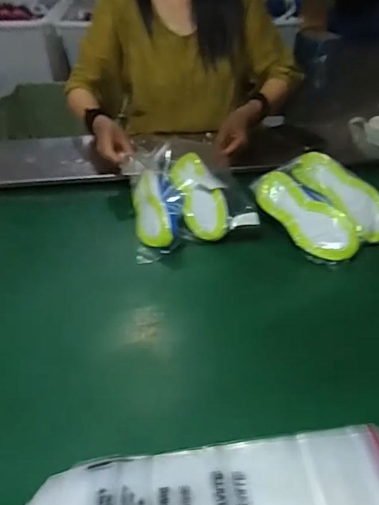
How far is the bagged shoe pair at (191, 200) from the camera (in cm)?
89.2
